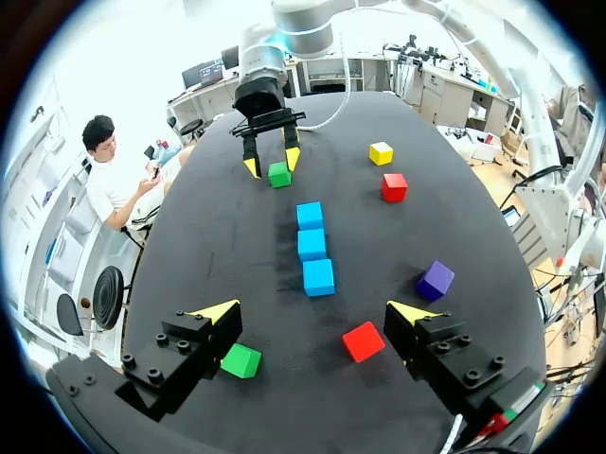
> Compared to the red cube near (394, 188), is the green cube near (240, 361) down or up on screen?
down
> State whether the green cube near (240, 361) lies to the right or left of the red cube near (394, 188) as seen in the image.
left
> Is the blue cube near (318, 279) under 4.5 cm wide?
yes
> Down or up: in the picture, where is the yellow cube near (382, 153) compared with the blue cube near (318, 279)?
up
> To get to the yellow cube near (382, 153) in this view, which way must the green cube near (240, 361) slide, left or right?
right
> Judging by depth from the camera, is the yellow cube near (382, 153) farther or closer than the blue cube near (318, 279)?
farther
